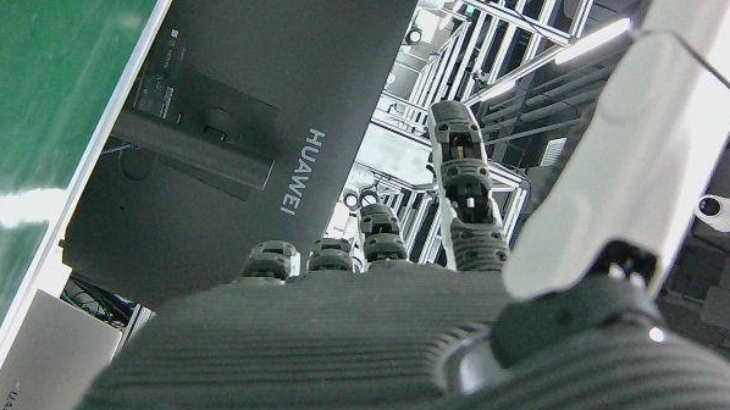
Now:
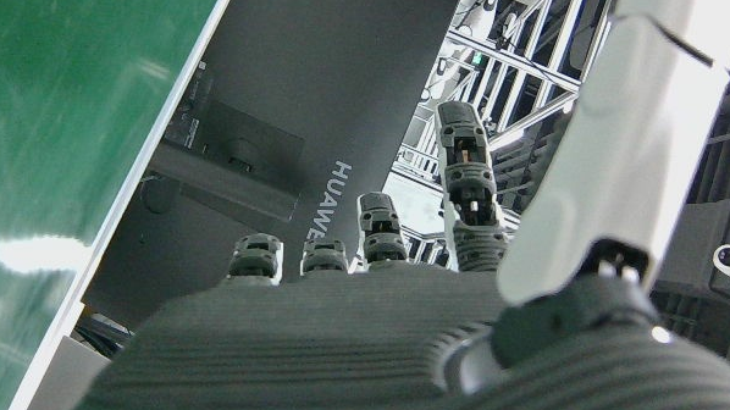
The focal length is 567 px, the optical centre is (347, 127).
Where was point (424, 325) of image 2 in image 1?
on the gripper
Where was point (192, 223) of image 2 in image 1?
[170, 190]
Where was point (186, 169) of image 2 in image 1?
[159, 140]
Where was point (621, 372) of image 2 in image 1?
on the gripper
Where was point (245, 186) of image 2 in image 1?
[218, 156]
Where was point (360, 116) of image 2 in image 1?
[333, 84]
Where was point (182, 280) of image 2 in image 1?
[162, 244]
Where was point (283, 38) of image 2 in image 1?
[255, 6]
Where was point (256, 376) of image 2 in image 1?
on the gripper
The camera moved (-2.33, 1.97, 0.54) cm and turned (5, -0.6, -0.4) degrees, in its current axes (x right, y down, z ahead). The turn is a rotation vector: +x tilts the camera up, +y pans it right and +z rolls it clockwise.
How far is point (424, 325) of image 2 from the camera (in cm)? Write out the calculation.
Same point in image 1: it moves with the camera, so can't triangulate
Depth ≈ 8.3 cm
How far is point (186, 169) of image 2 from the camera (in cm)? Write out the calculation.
Same point in image 1: (159, 140)
Lens distortion: small
Corrected for the turn = (159, 140) rotated by (-5, 0.6, 0.4) degrees = (164, 188)
Disparity in x = 164 - 186 = -22 px
Pixels from centre = 164 - 347 = -183 px
Depth = (focal length × move right - pixels from centre × move ahead) / disparity = (567 × (-2.33) - (-183) × 0.54) / (-22) = (-1321.11 - (-98.82)) / (-22) = -1222.29 / (-22) = 55.6 cm
